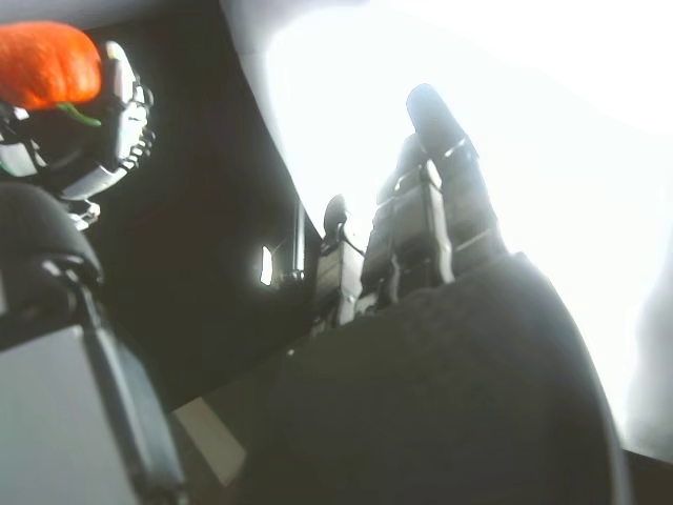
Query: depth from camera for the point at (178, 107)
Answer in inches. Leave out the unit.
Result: 26.7
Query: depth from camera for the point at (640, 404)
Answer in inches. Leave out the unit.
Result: 18.0
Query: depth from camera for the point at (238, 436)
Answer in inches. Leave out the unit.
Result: 80.0
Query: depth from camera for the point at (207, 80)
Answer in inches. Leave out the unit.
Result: 26.2
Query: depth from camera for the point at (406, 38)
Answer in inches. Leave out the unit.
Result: 15.7
